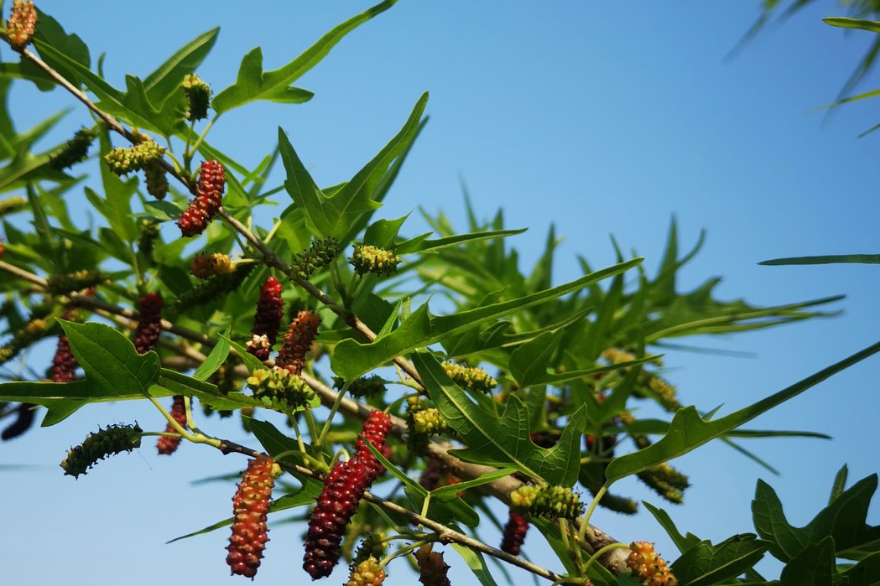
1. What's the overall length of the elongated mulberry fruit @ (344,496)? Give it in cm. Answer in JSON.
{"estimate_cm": 3.8}
